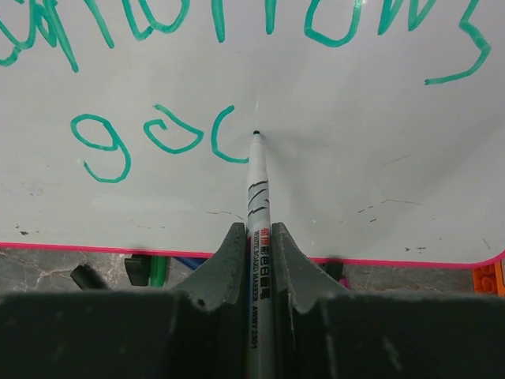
Looking through the camera, the white marker at (258, 197) is about 14.8 centimetres away.
The spot at pixel (44, 22) has a depth from the camera of 15.0 centimetres.
The depth at the spot at pixel (230, 174) is 20.4 centimetres.
